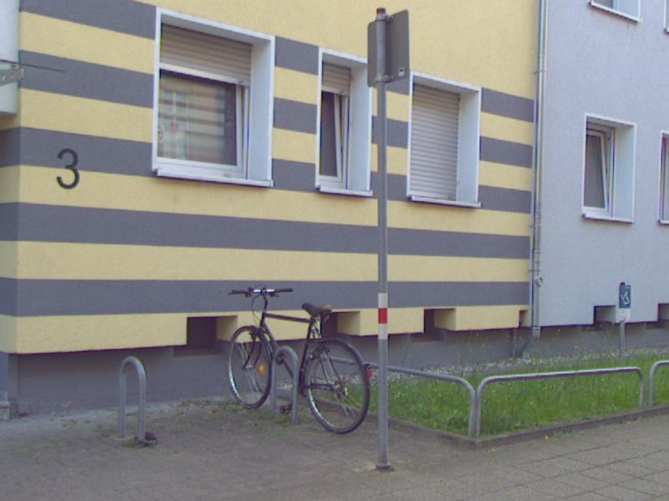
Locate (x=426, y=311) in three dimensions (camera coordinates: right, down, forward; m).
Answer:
(1.09, 0.70, 10.42)

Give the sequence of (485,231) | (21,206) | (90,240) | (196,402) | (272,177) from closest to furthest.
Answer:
(21,206), (90,240), (196,402), (272,177), (485,231)

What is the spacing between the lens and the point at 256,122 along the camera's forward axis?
8.25 metres

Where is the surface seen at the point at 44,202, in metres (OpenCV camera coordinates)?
(-2.22, -0.35, 6.52)

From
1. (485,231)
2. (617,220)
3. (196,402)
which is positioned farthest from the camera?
(617,220)

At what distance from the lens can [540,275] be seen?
1096cm

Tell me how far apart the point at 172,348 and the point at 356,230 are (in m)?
2.38

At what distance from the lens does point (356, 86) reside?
30.0 feet

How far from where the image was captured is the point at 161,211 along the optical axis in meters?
7.28

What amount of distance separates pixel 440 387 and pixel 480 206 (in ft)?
10.1

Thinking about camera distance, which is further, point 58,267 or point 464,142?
point 464,142

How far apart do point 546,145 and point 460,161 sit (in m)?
1.38

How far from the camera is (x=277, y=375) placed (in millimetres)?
7060

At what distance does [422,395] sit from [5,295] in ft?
11.7

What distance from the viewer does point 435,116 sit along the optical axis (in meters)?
10.2

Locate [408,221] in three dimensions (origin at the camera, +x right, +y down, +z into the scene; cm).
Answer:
(79, -30, 948)

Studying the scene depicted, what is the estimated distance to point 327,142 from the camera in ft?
31.0

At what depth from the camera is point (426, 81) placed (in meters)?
10.1

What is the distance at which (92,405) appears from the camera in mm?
6998

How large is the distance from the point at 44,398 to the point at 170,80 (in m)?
3.01

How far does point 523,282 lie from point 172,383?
514 centimetres

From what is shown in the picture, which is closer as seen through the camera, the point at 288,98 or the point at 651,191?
the point at 288,98

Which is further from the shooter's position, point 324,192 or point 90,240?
point 324,192
